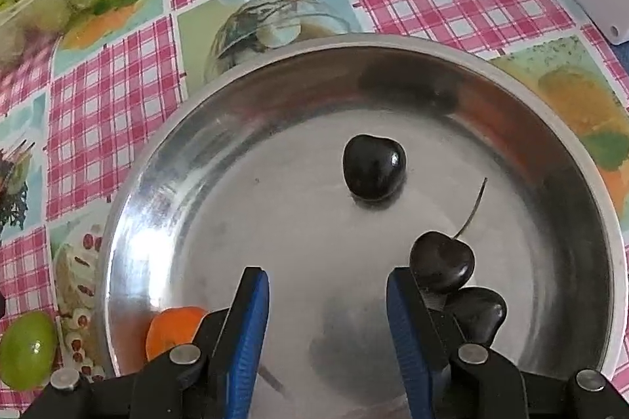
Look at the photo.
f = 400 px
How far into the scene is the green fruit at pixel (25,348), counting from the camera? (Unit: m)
Around 0.171 metres.
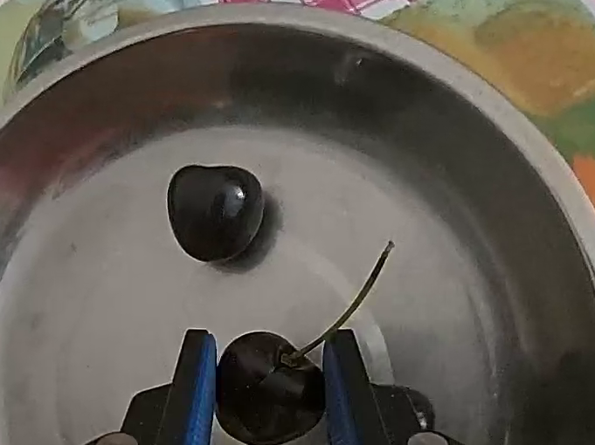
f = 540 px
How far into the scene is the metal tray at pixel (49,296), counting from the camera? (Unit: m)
Around 0.183 metres.
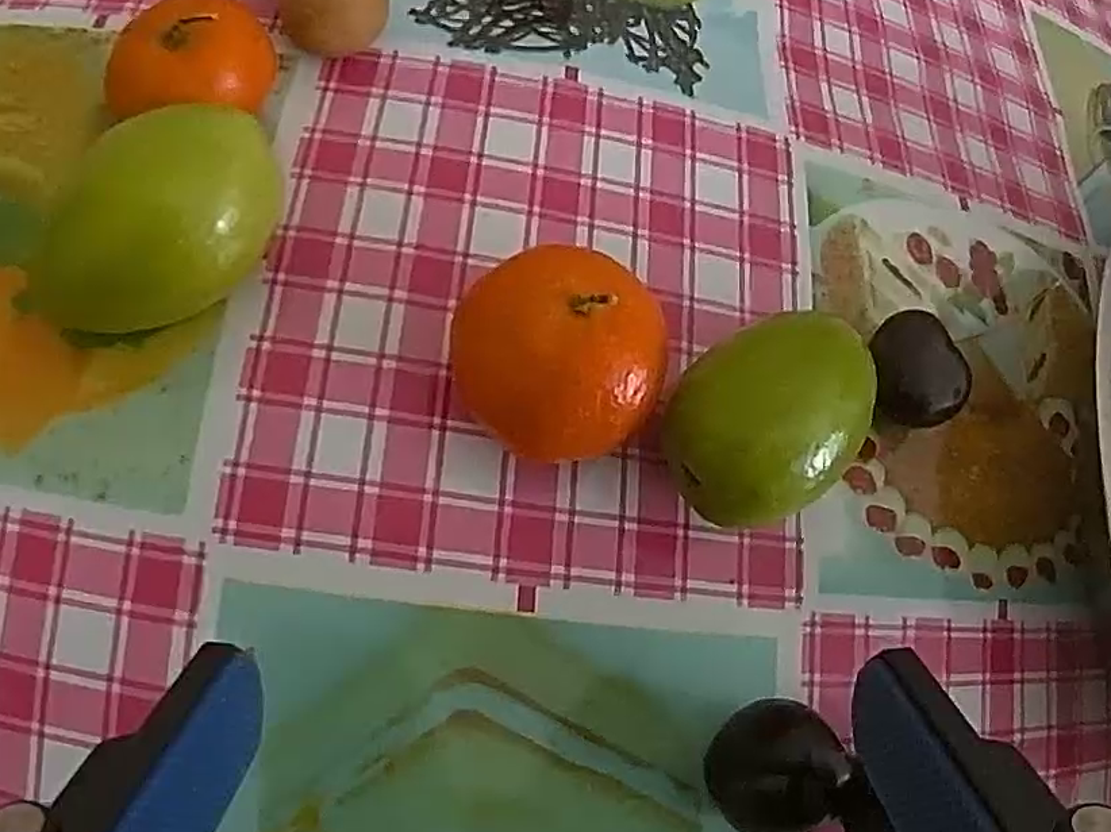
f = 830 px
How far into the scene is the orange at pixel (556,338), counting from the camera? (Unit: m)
Around 0.141 metres.
